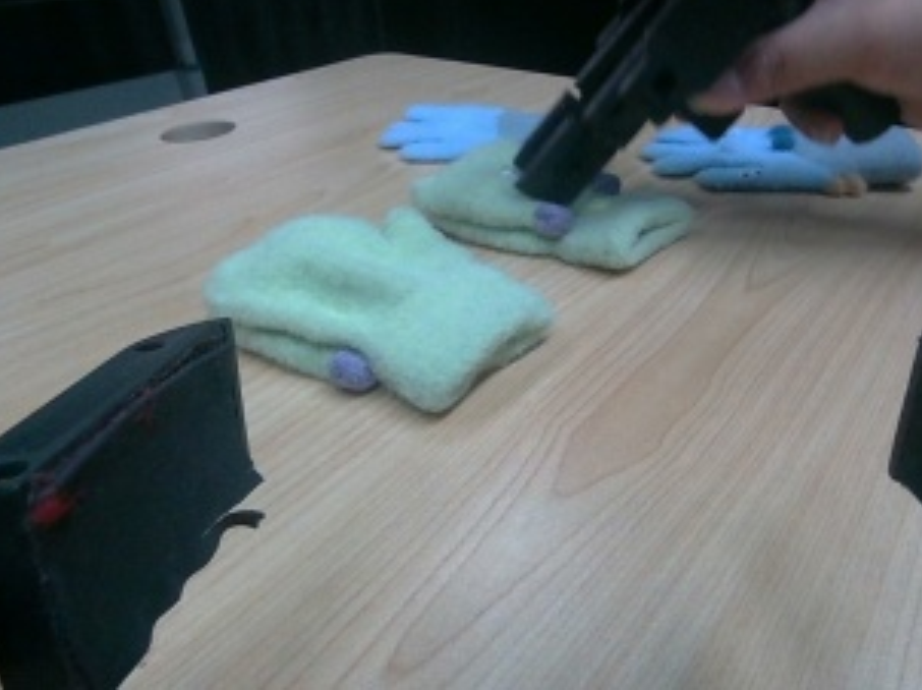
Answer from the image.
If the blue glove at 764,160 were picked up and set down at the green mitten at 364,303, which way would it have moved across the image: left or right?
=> Left.
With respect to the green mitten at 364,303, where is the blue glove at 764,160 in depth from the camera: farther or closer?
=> Farther.
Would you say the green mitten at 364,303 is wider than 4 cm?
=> Yes.
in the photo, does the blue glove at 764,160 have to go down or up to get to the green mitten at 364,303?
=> Down.
